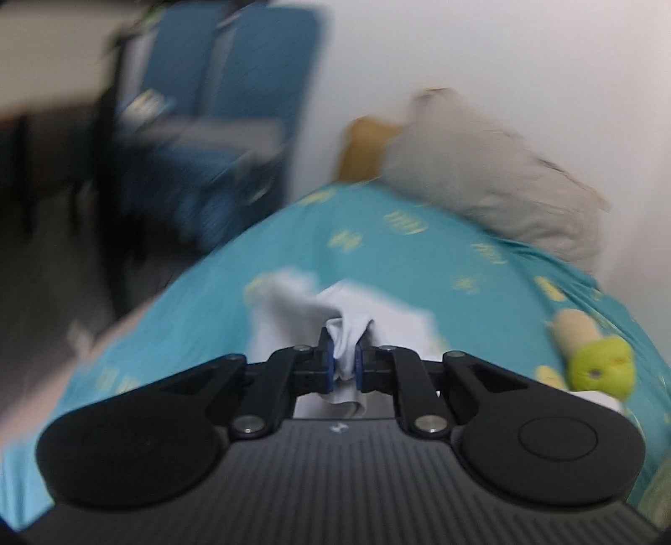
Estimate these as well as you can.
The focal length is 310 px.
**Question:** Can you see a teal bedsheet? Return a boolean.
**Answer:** true

